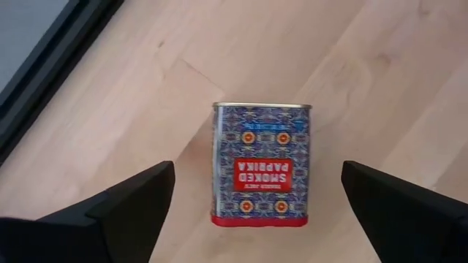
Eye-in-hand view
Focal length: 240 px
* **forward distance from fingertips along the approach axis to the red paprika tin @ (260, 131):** 1.7 inches.
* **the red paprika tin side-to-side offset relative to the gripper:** Right 0.2 inches.
